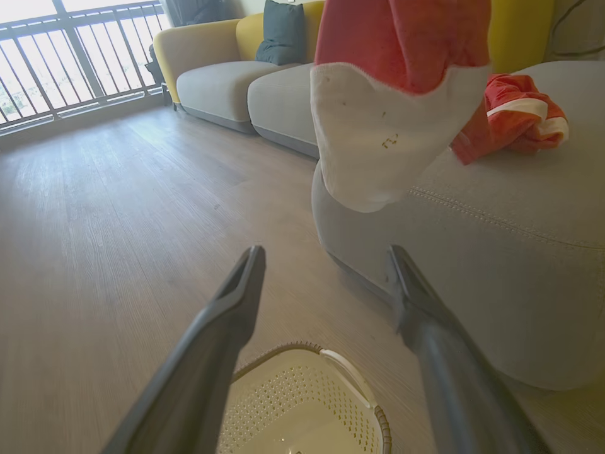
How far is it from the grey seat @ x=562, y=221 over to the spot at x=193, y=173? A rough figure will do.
Approximately 1539 mm.
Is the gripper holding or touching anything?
No, its jaws are open and empty.
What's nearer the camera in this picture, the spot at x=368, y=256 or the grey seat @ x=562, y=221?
The grey seat @ x=562, y=221.
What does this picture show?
A gripper is above a cream basket on a wood-look floor, beside a yellow and grey sofa with red and white cloth on and in front of it, and a railing in the background.
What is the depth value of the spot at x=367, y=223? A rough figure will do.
Approximately 554 mm.
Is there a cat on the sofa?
No, there isn't.
